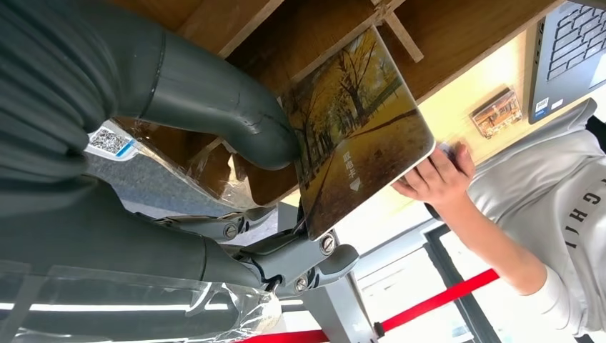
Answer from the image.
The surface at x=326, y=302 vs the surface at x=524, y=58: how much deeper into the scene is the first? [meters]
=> 0.821 m
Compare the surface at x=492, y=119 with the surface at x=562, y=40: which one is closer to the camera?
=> the surface at x=562, y=40
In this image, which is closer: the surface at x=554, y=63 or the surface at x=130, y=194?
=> the surface at x=554, y=63
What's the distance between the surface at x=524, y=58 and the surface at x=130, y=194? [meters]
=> 1.553 m
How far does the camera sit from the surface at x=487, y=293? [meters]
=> 3.041 m
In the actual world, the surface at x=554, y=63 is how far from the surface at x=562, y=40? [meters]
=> 0.035 m
